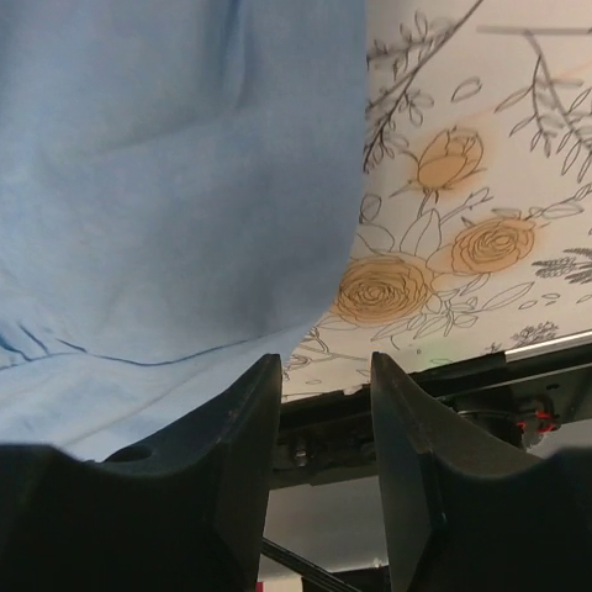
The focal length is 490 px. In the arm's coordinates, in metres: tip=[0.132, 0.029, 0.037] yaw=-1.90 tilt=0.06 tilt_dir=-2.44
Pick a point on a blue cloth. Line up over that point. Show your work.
Blue cloth: pixel (149, 178)
Spot straight below the gripper: (322, 301)
Error right in the picture: about -0.041 m
Error up in the picture: about 0.055 m
Picture right, in the arm's axes = (cos(yaw), sin(yaw)) = (cos(-1.90), sin(-1.90)) = (-0.323, -0.946)
Picture up, in the arm's axes = (-sin(yaw), cos(yaw)) = (0.946, -0.323)
Move = error right * picture right + error up * picture up = -0.041 * (-0.323, -0.946) + 0.055 * (0.946, -0.323) = (0.065, 0.021) m
New position = tip + move = (0.132, 0.029) + (0.065, 0.021) = (0.197, 0.050) m
Length of the move = sqrt(0.065^2 + 0.021^2) = 0.068 m
Lined up before the move (within 0.02 m)? 0.068 >= 0.02, so no
